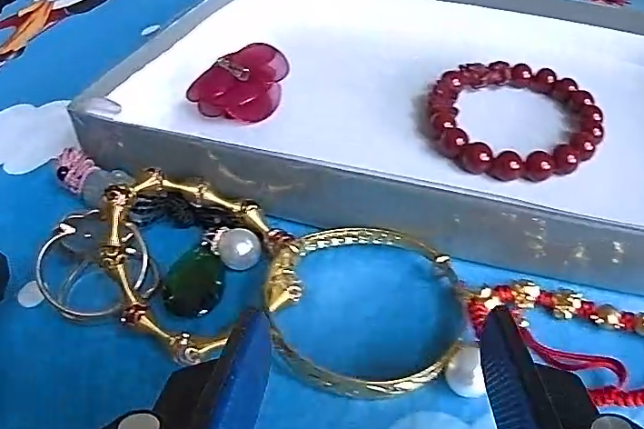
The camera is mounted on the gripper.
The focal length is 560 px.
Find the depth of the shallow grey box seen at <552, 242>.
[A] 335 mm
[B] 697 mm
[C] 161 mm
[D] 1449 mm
C
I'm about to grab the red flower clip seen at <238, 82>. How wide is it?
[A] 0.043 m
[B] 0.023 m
A
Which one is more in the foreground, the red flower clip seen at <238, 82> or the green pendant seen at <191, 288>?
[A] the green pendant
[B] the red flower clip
A
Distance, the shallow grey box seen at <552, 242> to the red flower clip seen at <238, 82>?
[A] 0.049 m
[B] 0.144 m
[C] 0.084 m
B
